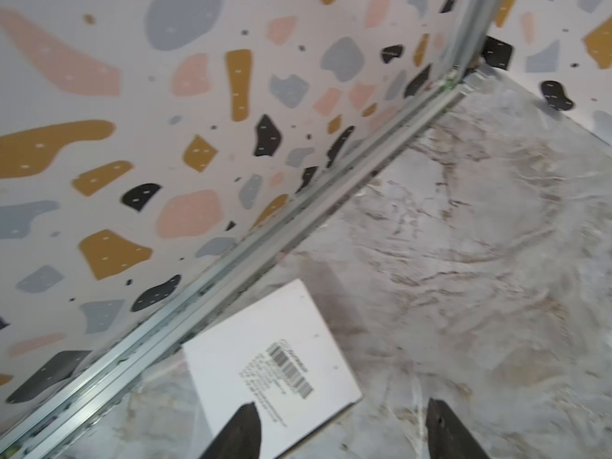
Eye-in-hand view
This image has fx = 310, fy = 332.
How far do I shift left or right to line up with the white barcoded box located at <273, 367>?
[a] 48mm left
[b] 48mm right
a

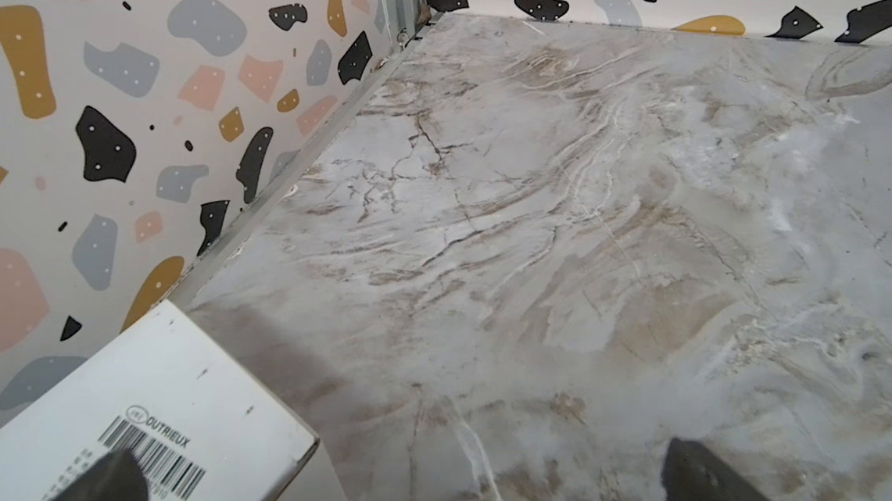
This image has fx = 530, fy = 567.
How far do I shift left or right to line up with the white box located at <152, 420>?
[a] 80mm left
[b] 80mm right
a

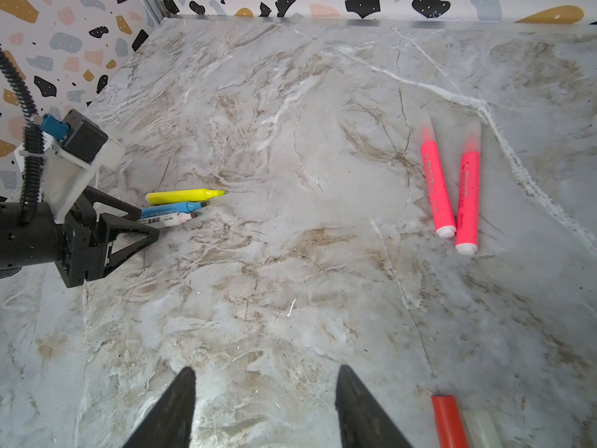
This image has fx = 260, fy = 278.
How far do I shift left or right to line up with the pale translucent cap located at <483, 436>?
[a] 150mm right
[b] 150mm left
a

